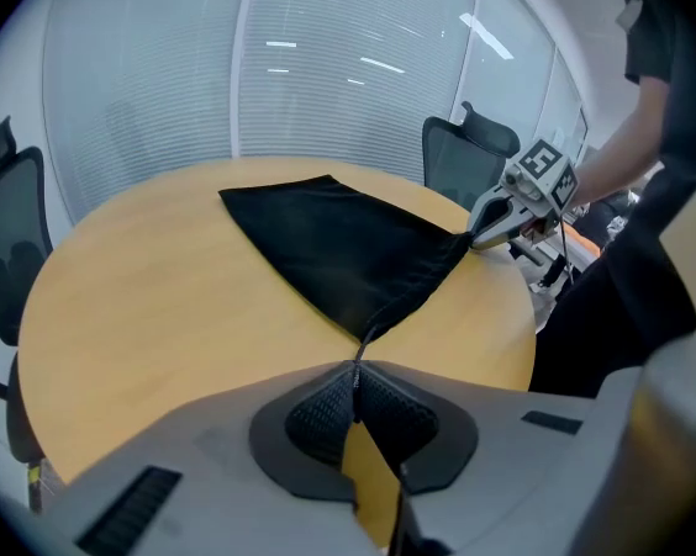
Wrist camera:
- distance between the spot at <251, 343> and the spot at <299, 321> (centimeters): 3.5
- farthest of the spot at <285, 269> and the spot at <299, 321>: spot at <285, 269>
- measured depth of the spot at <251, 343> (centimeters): 10.7
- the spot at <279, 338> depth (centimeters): 11.4
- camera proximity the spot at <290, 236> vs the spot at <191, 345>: spot at <191, 345>
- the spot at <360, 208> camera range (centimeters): 28.8
